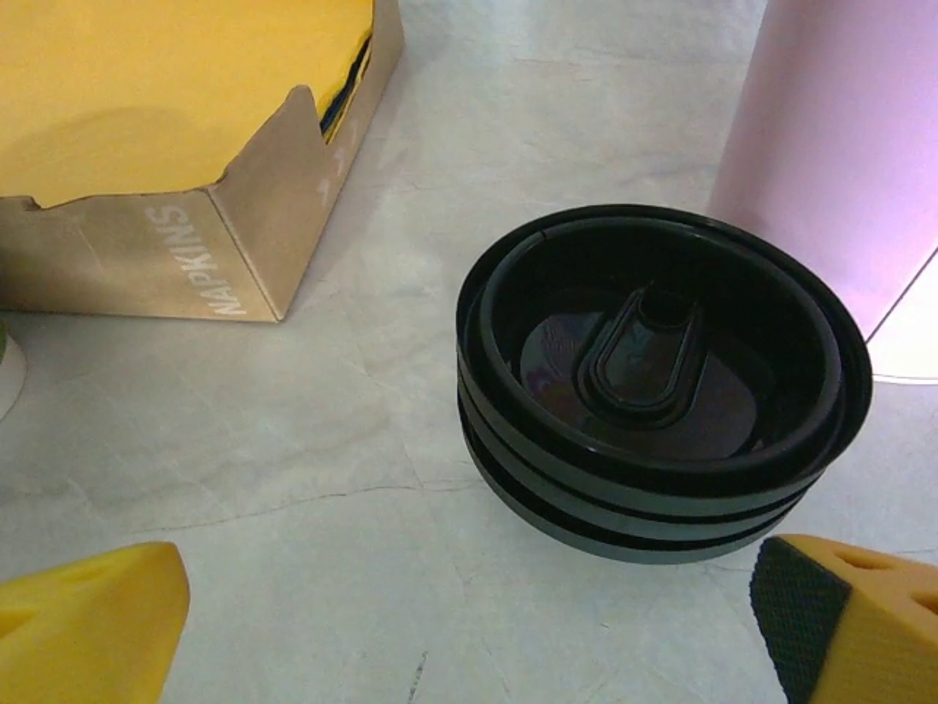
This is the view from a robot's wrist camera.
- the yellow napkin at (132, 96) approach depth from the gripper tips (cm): 20
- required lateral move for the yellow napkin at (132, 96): left
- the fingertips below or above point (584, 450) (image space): below
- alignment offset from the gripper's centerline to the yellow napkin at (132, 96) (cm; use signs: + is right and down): (-14, -6)
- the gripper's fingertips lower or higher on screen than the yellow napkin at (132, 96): lower
